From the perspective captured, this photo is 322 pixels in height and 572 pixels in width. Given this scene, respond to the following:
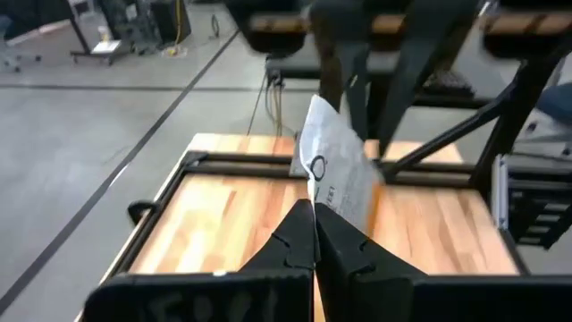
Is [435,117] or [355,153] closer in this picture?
[355,153]

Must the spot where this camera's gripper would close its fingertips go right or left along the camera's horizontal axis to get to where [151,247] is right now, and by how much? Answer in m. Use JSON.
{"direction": "left", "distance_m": 0.294}

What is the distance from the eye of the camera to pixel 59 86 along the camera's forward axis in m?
3.309

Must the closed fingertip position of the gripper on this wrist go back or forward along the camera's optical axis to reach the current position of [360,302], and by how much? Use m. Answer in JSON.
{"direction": "back", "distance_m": 0.052}

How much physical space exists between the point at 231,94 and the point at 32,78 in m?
2.660

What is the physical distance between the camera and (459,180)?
0.676 meters

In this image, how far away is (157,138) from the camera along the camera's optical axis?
95.36 inches

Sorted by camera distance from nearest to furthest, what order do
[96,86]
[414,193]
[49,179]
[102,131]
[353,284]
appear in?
[353,284]
[414,193]
[49,179]
[102,131]
[96,86]

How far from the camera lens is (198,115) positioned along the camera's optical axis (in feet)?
8.753

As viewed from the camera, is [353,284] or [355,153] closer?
[353,284]

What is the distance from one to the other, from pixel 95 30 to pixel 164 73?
132.2 centimetres

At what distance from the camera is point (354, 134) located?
140mm

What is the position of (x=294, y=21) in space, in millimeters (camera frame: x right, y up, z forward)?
(4, 86, 174)

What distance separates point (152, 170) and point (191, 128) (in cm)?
56.0

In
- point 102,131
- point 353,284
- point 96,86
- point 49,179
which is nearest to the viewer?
point 353,284

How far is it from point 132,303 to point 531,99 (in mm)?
681

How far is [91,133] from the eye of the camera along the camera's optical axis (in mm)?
2540

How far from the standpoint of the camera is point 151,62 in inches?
146.14

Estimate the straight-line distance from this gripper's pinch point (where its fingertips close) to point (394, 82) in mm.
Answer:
77

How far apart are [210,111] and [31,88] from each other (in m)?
2.346

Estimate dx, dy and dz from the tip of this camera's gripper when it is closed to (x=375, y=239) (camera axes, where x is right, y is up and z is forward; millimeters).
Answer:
(166, -133, 474)

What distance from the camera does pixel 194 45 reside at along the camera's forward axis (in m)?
4.098

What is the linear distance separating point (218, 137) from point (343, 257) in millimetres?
843

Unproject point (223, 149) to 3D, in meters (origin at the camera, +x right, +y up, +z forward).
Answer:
(-0.183, 0.040, 0.823)

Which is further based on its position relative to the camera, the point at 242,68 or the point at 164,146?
the point at 242,68

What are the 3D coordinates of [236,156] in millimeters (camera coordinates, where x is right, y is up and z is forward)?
(-141, 21, 784)

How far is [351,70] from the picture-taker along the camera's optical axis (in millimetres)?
146
